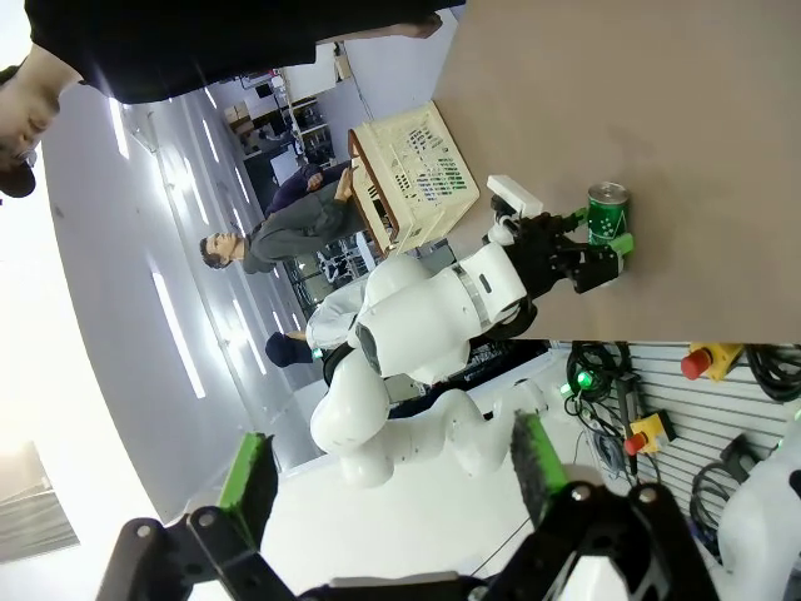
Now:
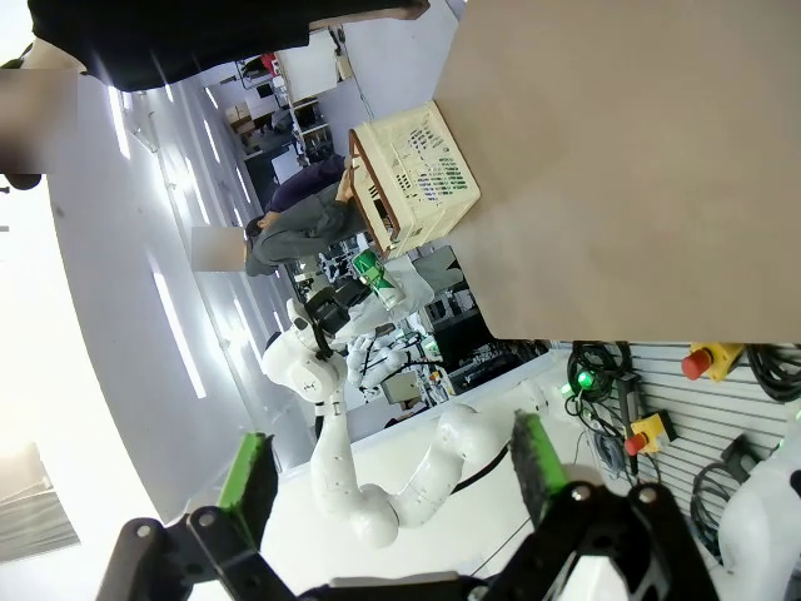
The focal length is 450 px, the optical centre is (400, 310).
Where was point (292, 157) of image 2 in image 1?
[291, 156]
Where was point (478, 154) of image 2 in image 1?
[478, 155]
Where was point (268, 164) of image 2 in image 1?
[267, 164]
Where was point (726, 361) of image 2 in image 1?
[725, 361]
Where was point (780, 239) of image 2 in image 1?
[779, 240]
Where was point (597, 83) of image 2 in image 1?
[597, 84]
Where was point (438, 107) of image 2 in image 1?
[437, 107]
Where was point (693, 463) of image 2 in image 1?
[693, 463]
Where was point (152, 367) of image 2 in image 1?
[151, 367]
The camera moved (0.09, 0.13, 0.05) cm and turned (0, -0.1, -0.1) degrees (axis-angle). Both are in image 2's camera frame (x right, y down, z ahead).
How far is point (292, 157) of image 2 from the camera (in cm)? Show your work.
Same point in image 1: (291, 156)
Lens distortion: too large to triangulate
Estimated depth ≈ 612.7 cm
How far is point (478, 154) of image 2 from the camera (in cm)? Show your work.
Same point in image 1: (478, 155)
Lens distortion: too large to triangulate
Estimated depth ≈ 87.7 cm
